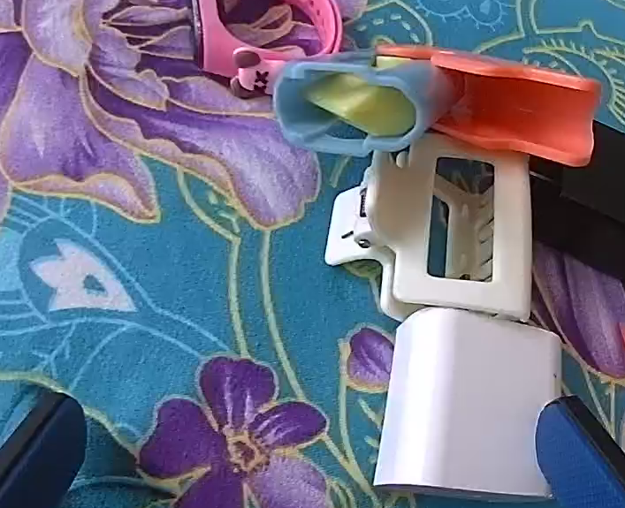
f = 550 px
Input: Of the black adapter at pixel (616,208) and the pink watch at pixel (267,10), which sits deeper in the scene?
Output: the pink watch
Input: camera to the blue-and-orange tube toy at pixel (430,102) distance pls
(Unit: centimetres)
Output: 11.7 centimetres
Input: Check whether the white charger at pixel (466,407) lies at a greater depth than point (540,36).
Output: no
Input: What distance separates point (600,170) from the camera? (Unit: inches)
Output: 5.8 inches
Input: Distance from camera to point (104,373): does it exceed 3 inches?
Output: yes
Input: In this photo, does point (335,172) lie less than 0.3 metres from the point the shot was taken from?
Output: yes
